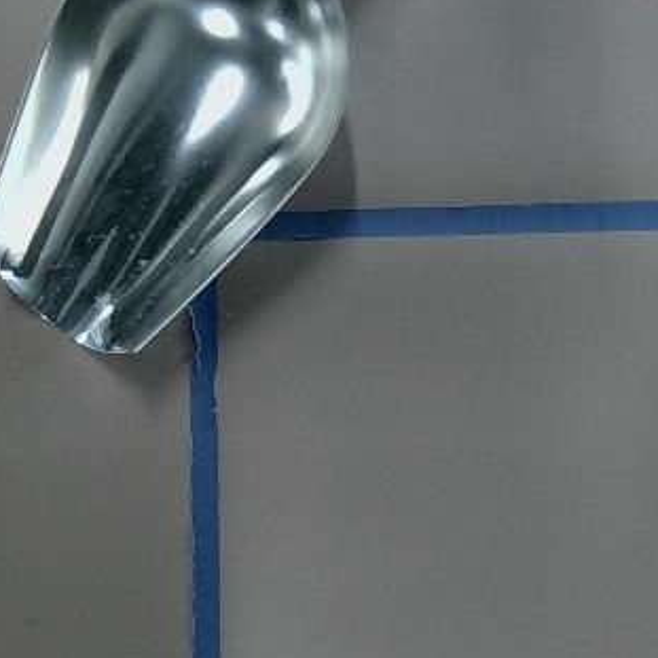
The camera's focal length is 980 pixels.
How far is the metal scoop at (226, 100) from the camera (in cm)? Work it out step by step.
Actual span ≈ 9.6 cm
Opposite edges: (53, 25), (326, 144)
Span in pixels = √((326 − 53)² + (144 − 25)²) = 298 px
Distance from the camera = focal length × actual span / span in pixels = 980 × 9.6 / 298 = 31.6 cm
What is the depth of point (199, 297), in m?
0.344
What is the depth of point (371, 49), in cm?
34.2
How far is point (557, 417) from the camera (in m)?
0.335
